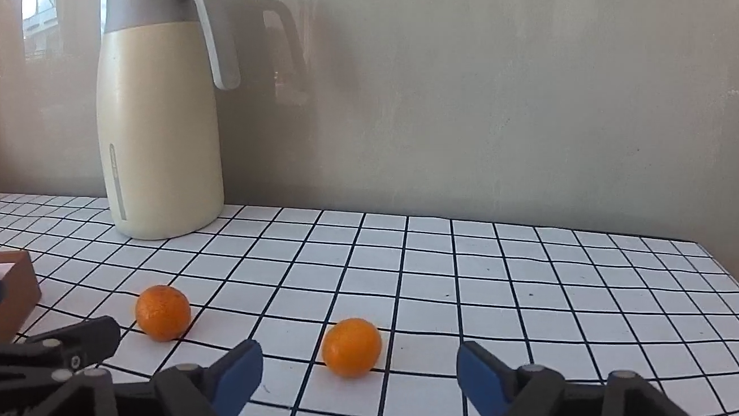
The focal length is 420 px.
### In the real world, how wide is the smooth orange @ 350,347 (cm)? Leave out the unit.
3.4

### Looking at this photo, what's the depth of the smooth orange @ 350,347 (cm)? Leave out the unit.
23.1

